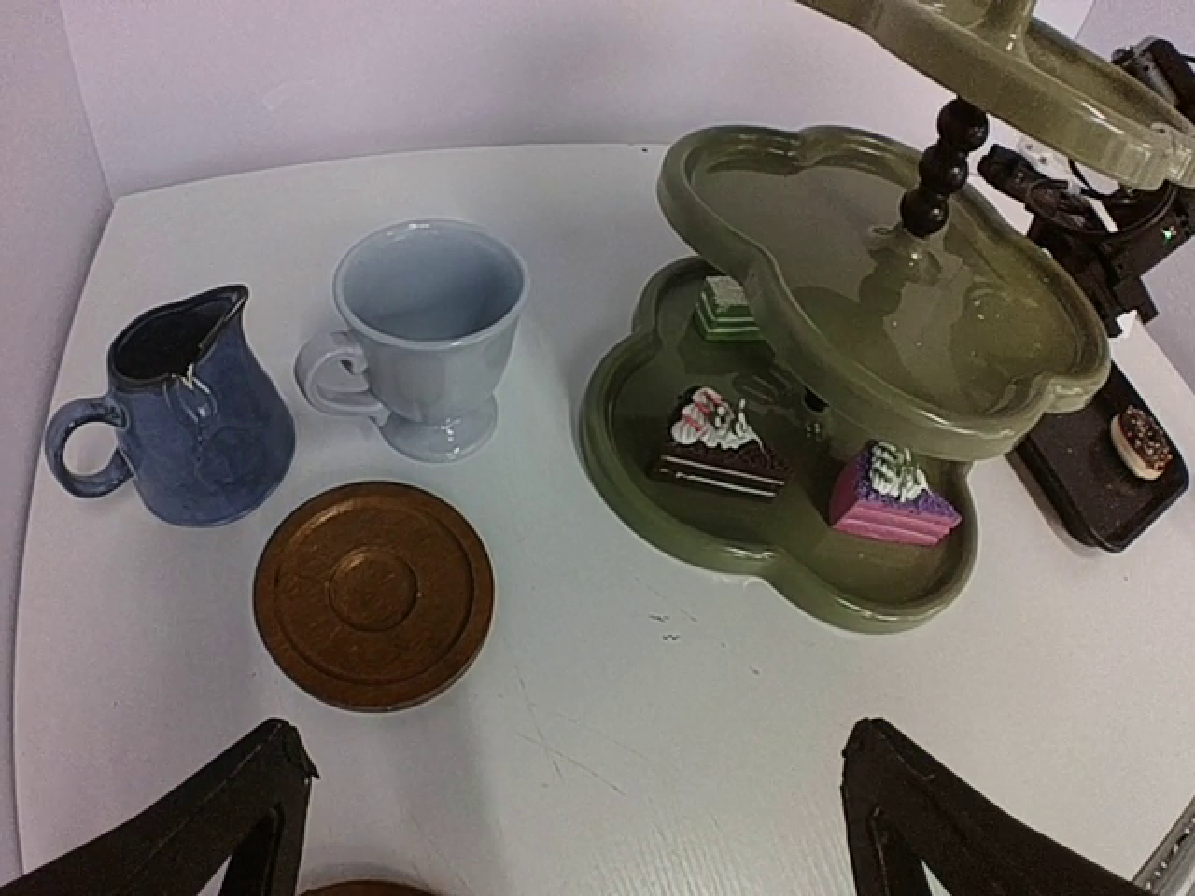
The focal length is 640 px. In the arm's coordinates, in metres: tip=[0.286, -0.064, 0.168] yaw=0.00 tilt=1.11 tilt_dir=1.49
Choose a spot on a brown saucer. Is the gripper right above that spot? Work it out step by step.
Brown saucer: pixel (376, 577)
Spot straight below the gripper: (511, 821)
Error right in the picture ≈ -0.067 m
Error up in the picture ≈ 0.102 m
Picture right, in the arm's axes = (cos(yaw), sin(yaw)) = (cos(0.00), sin(0.00)) = (1.000, 0.000)
Picture up, in the arm's axes = (-sin(yaw), cos(yaw)) = (0.000, 1.000)
Move = error right × picture right + error up × picture up = -0.067 × (1.000, 0.000) + 0.102 × (0.000, 1.000) = (-0.067, 0.102) m
Target = tip + move = (0.286, -0.064) + (-0.067, 0.102) = (0.219, 0.038) m
Length of the move = √((-0.067)² + 0.102²) = 0.122 m
Lined up (within 0.02 m)? 0.122 ≥ 0.02, so no
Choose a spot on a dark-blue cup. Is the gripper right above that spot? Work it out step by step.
Dark-blue cup: pixel (200, 420)
Spot straight below the gripper: (511, 821)
Error right in the picture ≈ -0.151 m
Error up in the picture ≈ 0.141 m
Picture right, in the arm's axes = (cos(yaw), sin(yaw)) = (cos(0.00), sin(0.00)) = (1.000, 0.000)
Picture up, in the arm's axes = (-sin(yaw), cos(yaw)) = (0.000, 1.000)
Move = error right × picture right + error up × picture up = -0.151 × (1.000, 0.000) + 0.141 × (0.000, 1.000) = (-0.151, 0.141) m
Target = tip + move = (0.286, -0.064) + (-0.151, 0.141) = (0.135, 0.077) m
Length of the move = √((-0.151)² + 0.141²) = 0.207 m
Lined up (within 0.02 m)? 0.207 ≥ 0.02, so no
